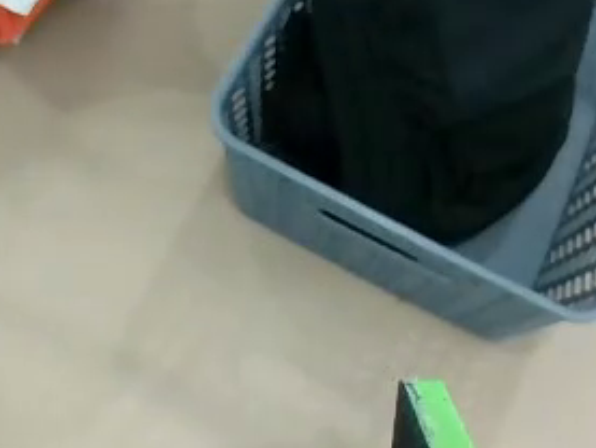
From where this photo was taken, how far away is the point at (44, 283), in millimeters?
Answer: 469 mm
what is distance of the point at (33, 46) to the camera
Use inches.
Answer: 20.3 in
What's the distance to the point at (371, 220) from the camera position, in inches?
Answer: 15.2 in
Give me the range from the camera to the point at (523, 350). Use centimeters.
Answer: 48.1 cm
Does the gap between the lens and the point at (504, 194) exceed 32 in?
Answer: no
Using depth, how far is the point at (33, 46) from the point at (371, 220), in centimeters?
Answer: 28.3 cm
